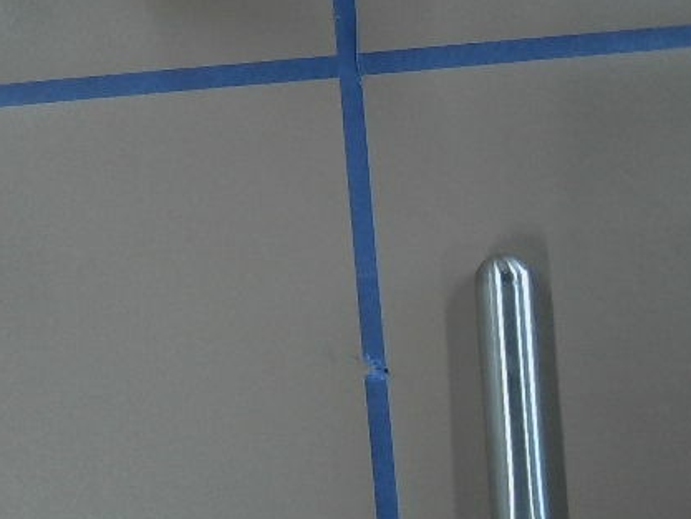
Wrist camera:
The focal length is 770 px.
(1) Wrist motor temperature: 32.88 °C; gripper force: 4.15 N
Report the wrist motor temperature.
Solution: The wrist motor temperature is 32.88 °C.
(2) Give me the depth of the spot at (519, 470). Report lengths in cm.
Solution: 33.4 centimeters
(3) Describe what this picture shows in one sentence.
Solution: A shiny metal rod-like object with a rounded end lies on a plain greyish surface marked with crossing strips of blue tape.
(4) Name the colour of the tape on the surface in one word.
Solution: Blue
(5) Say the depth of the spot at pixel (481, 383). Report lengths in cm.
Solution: 34.2 centimeters
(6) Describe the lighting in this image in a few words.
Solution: Dim, with soft shadows
